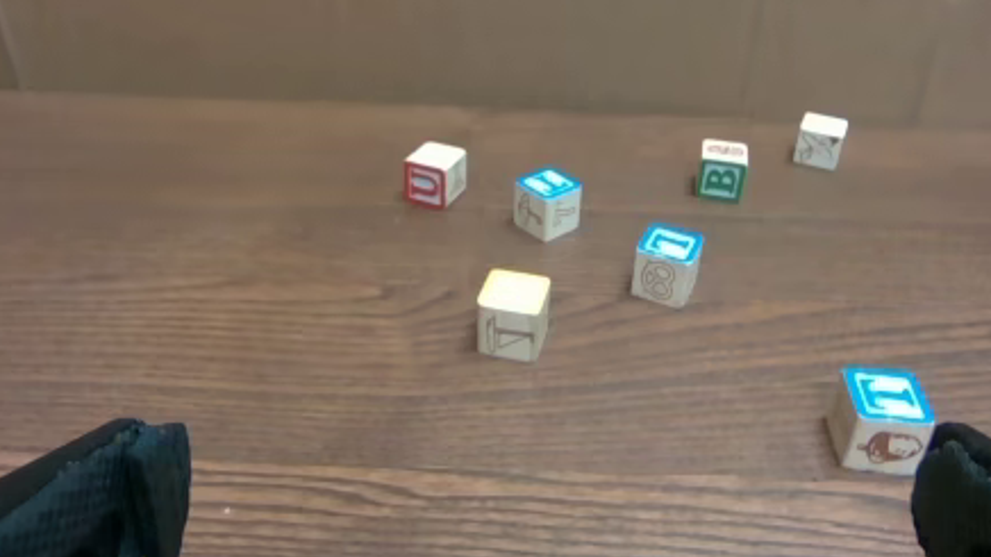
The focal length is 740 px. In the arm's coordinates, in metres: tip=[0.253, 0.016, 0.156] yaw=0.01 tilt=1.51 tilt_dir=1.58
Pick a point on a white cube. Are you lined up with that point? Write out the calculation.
White cube: pixel (548, 189)
Where the gripper would land if lowered straight down: below the picture
Offset right in the picture ≈ 0.020 m
Offset up in the picture ≈ 0.319 m
Picture right, in the arm's axes = (cos(yaw), sin(yaw)) = (cos(0.01), sin(0.01)) = (1.000, 0.010)
Picture up, in the arm's axes = (-sin(yaw), cos(yaw)) = (-0.010, 1.000)
Move = offset right × picture right + offset up × picture up = 0.020 × (1.000, 0.010) + 0.319 × (-0.010, 1.000) = (0.017, 0.319) m
Target = tip + move = (0.253, 0.016) + (0.017, 0.319) = (0.270, 0.335) m
Distance to move = √(0.017² + 0.319²) = 0.319 m
Lined up (within 0.02 m)? 0.319 ≥ 0.02, so no
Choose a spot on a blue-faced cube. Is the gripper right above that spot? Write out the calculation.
Blue-faced cube: pixel (880, 414)
Where the gripper would land if lowered straight down: below the picture
Offset right in the picture ≈ 0.149 m
Offset up in the picture ≈ 0.147 m
Picture right, in the arm's axes = (cos(yaw), sin(yaw)) = (cos(0.01), sin(0.01)) = (1.000, 0.010)
Picture up, in the arm's axes = (-sin(yaw), cos(yaw)) = (-0.010, 1.000)
Move = offset right × picture right + offset up × picture up = 0.149 × (1.000, 0.010) + 0.147 × (-0.010, 1.000) = (0.148, 0.148) m
Target = tip + move = (0.253, 0.016) + (0.148, 0.148) = (0.401, 0.164) m
Distance to move = √(0.148² + 0.148²) = 0.209 m
Lined up (within 0.02 m)? 0.209 ≥ 0.02, so no
